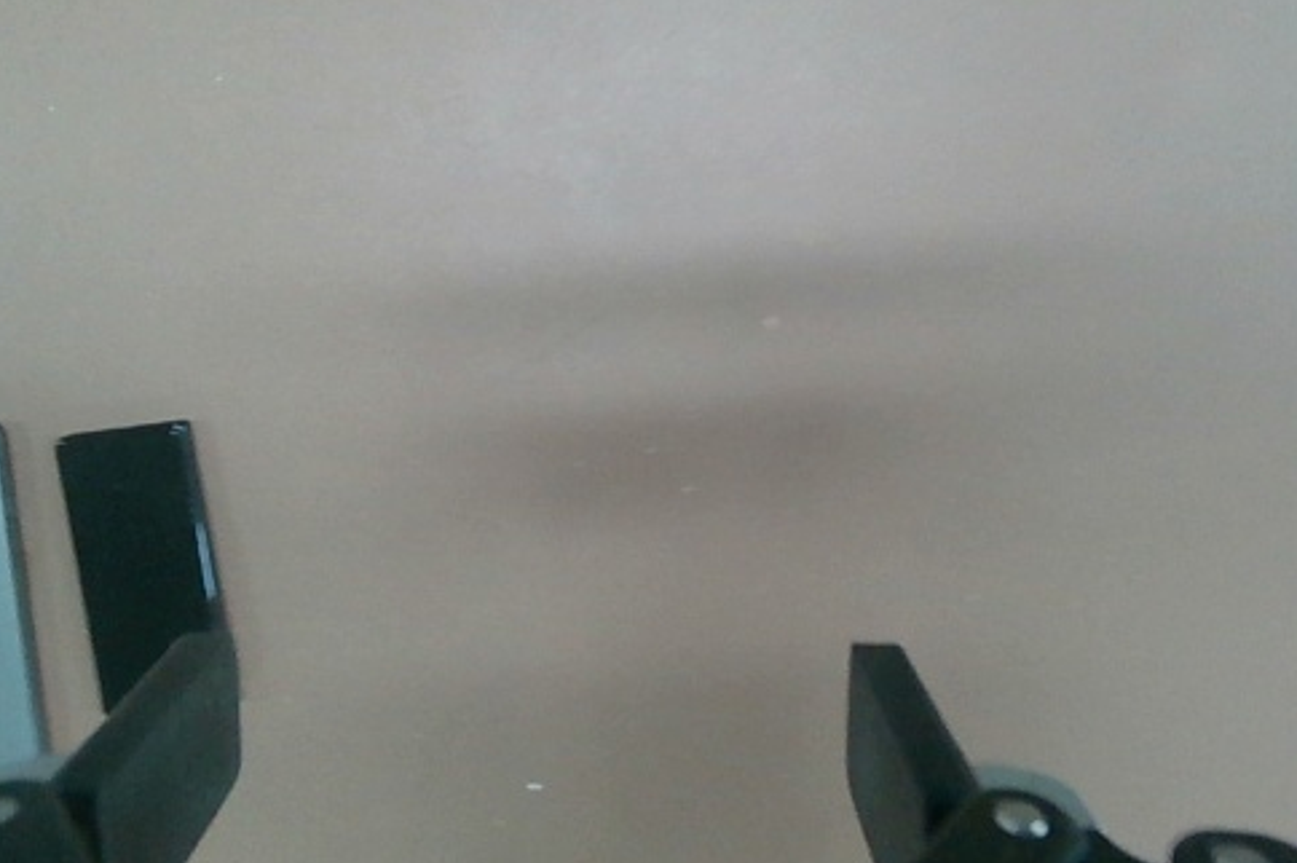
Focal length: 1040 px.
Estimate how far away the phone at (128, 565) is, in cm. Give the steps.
Physical size: about 7.3 cm
Opposite edges: (78, 575), (209, 550)
Apparent size = sqrt((209 - 78)^2 + (575 - 550)^2) = 133 px
Distance = focal length * physical size / apparent size = 1040 * 7.3 / 133 = 57.1 cm
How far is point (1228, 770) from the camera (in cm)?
54.5
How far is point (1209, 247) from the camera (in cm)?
51.5
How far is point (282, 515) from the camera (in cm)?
54.6
